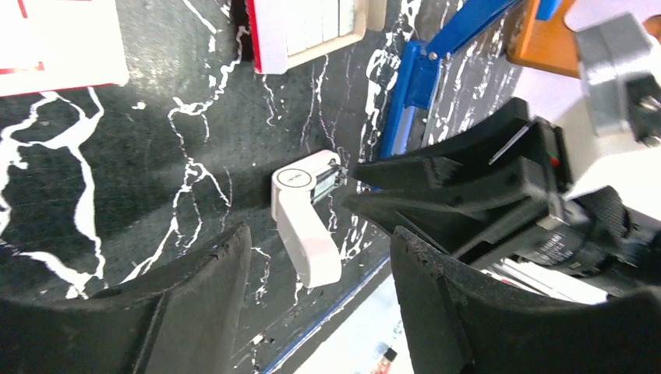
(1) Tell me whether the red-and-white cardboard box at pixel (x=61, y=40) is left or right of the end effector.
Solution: left
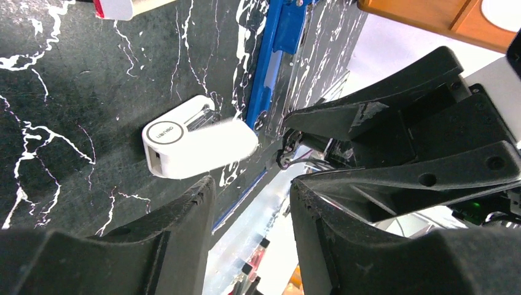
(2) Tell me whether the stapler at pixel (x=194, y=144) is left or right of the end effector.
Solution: left
